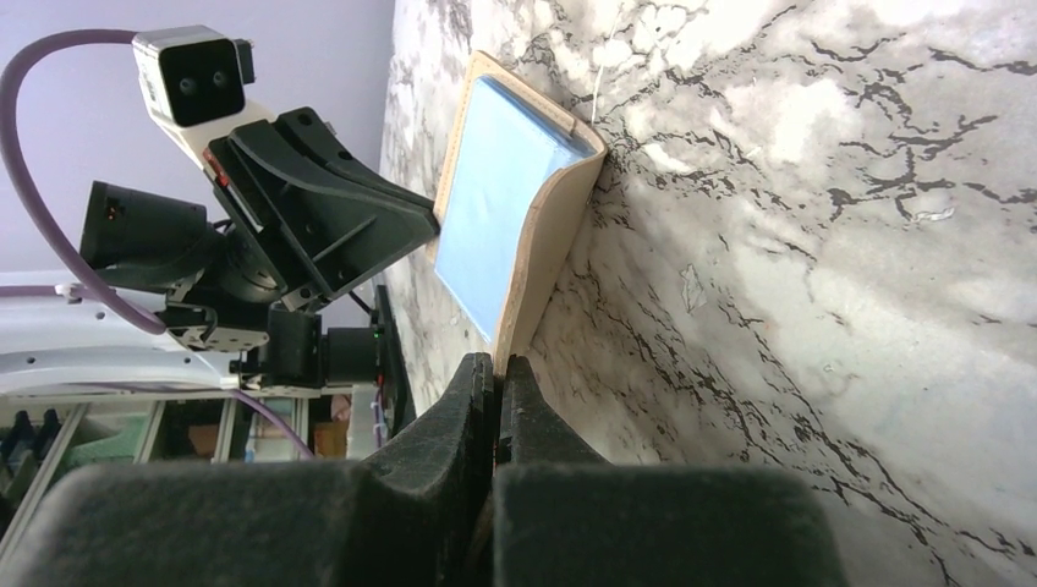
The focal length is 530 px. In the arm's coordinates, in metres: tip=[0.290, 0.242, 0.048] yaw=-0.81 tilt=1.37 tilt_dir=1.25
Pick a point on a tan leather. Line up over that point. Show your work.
Tan leather: pixel (552, 217)
Where the gripper would land: (616, 365)
Error right in the picture ≈ 0.004 m
Error up in the picture ≈ 0.043 m
Picture right, in the arm's axes = (cos(yaw), sin(yaw)) = (cos(-0.81), sin(-0.81)) = (0.689, -0.724)
Picture up, in the arm's axes = (-sin(yaw), cos(yaw)) = (0.724, 0.689)
Move = error right * picture right + error up * picture up = 0.004 * (0.689, -0.724) + 0.043 * (0.724, 0.689) = (0.034, 0.027) m
Target = tip + move = (0.290, 0.242) + (0.034, 0.027) = (0.324, 0.269) m
Distance to move = sqrt(0.034^2 + 0.027^2) = 0.043 m
Lined up before moving (within 0.02 m)? 0.043 >= 0.02, so no
